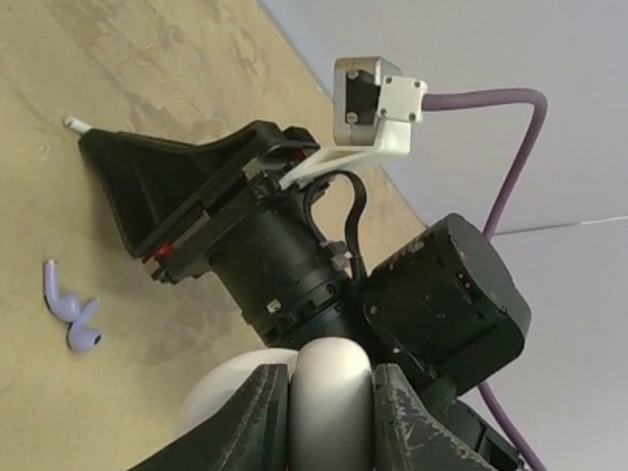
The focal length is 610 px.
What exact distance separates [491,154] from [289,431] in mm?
708

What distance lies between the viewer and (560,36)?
596mm

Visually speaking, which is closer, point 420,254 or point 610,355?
point 420,254

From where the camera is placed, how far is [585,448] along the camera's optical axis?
30.06 inches

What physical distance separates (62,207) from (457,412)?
0.24 meters

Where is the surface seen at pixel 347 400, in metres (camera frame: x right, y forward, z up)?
(0.007, 0.129, -0.036)

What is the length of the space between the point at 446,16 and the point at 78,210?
40.9 cm

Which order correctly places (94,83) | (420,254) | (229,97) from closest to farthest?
(420,254) → (94,83) → (229,97)

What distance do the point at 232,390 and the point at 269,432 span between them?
5.5cm

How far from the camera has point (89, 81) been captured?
0.37m

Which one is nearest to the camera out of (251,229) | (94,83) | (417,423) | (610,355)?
(417,423)

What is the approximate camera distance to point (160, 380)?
1.248 feet

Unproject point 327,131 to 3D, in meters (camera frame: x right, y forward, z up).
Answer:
(0.015, 0.648, 0.109)

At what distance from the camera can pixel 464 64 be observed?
2.112 feet

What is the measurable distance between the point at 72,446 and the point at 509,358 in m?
0.23

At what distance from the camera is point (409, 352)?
27.4 cm

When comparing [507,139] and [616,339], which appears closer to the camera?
[507,139]

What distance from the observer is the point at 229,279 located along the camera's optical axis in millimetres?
308

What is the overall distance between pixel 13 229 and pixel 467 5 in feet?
1.48

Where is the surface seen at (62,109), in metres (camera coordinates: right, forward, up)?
(-0.137, 0.347, 0.068)

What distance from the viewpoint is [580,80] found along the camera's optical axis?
2.118 ft

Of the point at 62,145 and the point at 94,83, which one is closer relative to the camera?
the point at 62,145

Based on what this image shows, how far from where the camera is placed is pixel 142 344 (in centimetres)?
37.2
